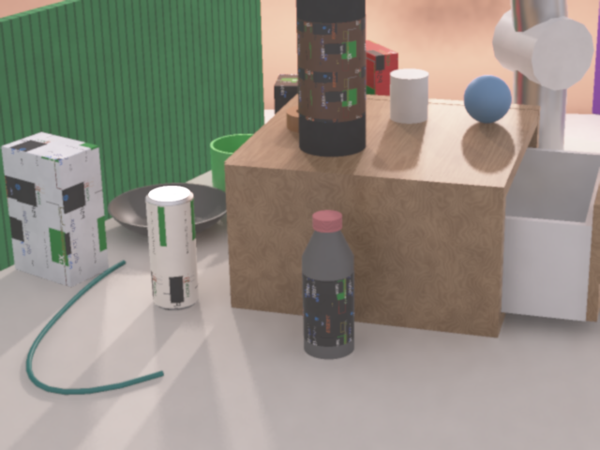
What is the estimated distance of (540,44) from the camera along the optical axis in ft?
5.545

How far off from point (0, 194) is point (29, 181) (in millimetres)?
338

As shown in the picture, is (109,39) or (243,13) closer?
(109,39)

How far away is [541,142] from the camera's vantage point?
176.7 centimetres

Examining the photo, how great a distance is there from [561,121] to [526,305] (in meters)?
0.456

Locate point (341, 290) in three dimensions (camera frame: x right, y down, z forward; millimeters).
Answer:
(43, 67, 1320)

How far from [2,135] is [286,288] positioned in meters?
0.586

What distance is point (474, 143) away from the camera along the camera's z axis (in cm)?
145.2

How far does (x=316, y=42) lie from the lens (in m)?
1.376

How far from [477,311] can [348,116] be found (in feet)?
0.834

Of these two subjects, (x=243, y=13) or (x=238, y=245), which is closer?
(x=238, y=245)

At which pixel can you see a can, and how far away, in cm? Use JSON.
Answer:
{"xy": [172, 247], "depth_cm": 143.1}

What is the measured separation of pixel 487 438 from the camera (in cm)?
119.6

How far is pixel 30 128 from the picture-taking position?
6.092 feet

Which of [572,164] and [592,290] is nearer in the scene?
[592,290]

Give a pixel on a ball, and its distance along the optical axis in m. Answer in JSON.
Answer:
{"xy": [487, 98], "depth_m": 1.488}

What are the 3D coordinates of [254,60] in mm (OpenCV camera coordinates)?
(-81, -294, 2297)

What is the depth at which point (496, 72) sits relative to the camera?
4.708 m

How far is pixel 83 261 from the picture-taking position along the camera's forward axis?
153.7cm
